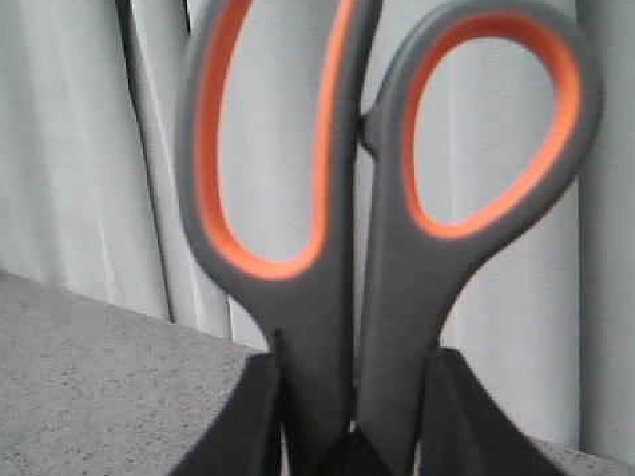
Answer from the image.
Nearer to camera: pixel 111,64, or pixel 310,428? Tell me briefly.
Pretty sure it's pixel 310,428.
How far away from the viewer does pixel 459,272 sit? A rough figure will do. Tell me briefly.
About 102 millimetres.
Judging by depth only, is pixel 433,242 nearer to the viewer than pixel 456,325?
Yes.
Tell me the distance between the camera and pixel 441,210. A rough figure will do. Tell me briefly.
379 millimetres or so.
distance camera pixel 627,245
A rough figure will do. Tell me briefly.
Roughly 341 millimetres from the viewpoint.
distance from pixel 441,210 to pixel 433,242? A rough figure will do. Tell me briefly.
I get 284 millimetres.
